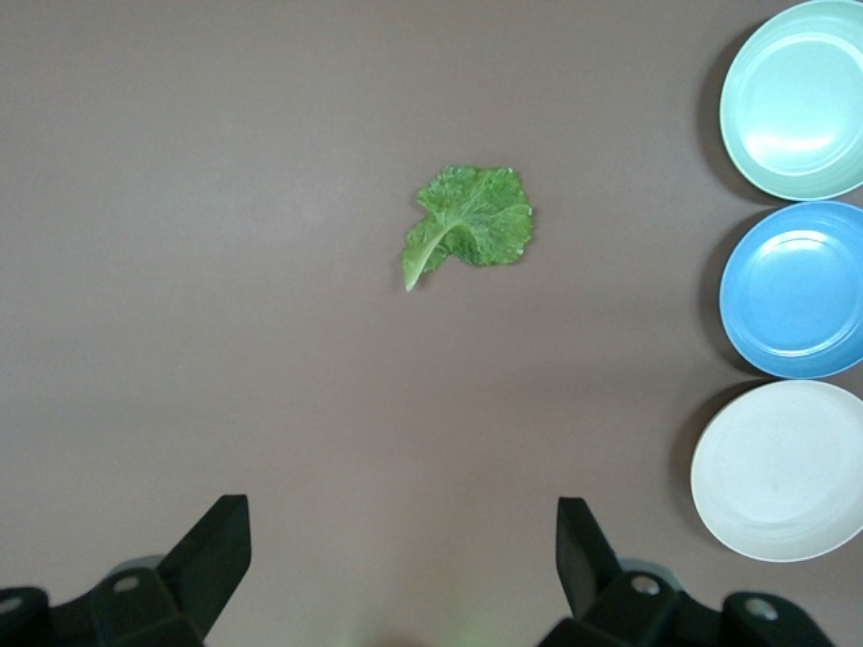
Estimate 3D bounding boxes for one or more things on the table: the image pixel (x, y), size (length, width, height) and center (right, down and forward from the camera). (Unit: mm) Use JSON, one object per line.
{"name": "green lettuce leaf", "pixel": [476, 216], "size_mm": [150, 115, 24], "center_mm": [34, -116, 584]}

